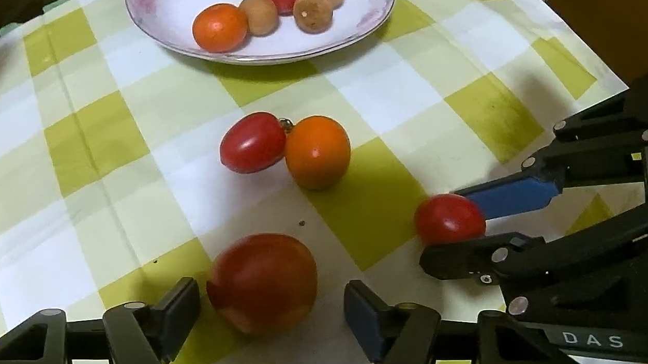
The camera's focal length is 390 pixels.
1. Can you tell how far the big red tomato is from the camera?
Options: 27.8cm | 13.0cm
13.0cm
2. Looking at the picture, what's the actual width of the orange fruit?
Options: 3.2cm | 5.3cm
3.2cm
3. closer to camera: the flowered plate or the orange fruit?
Options: the flowered plate | the orange fruit
the orange fruit
4. How wide does the big red tomato measure?
Options: 4.0cm | 8.5cm
4.0cm
5. How much is the distance from the orange fruit at x=318, y=152 to the big red tomato at x=262, y=282?
Options: 3.8cm | 13.0cm | 23.9cm | 7.1cm
7.1cm
